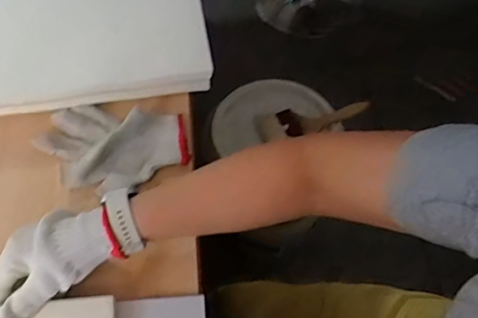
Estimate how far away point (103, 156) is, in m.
0.54
